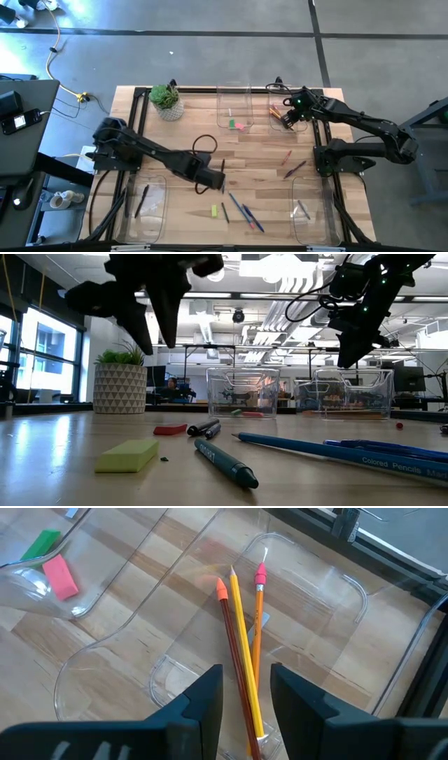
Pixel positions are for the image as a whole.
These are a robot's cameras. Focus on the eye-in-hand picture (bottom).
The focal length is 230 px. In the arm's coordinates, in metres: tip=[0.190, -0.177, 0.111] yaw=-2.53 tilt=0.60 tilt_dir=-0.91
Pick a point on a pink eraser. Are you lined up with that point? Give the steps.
Pink eraser: pixel (59, 578)
Spot straight below the gripper: (242, 682)
Error right in the picture ≈ -0.198 m
Error up in the picture ≈ 0.110 m
Picture right, in the arm's axes = (cos(yaw), sin(yaw)) = (cos(-2.53), sin(-2.53)) = (-0.819, -0.574)
Picture up, in the arm's axes = (-sin(yaw), cos(yaw)) = (0.574, -0.819)
Move = error right * picture right + error up * picture up = -0.198 * (-0.819, -0.574) + 0.110 * (0.574, -0.819) = (0.225, 0.024) m
Target = tip + move = (0.190, -0.177) + (0.225, 0.024) = (0.415, -0.153) m
Distance to move = sqrt(0.225^2 + 0.024^2) = 0.226 m
Lined up (within 0.02 m)? 0.226 >= 0.02, so no
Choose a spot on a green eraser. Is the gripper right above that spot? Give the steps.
Green eraser: pixel (41, 542)
Spot straight below the gripper: (242, 682)
Error right in the picture ≈ -0.222 m
Error up in the picture ≈ 0.150 m
Picture right, in the arm's axes = (cos(yaw), sin(yaw)) = (cos(-2.53), sin(-2.53)) = (-0.819, -0.574)
Picture up, in the arm's axes = (-sin(yaw), cos(yaw)) = (0.574, -0.819)
Move = error right * picture right + error up * picture up = -0.222 * (-0.819, -0.574) + 0.150 * (0.574, -0.819) = (0.268, 0.005) m
Target = tip + move = (0.190, -0.177) + (0.268, 0.005) = (0.458, -0.172) m
Distance to move = sqrt(0.268^2 + 0.005^2) = 0.268 m
Lined up (within 0.02 m)? 0.268 >= 0.02, so no
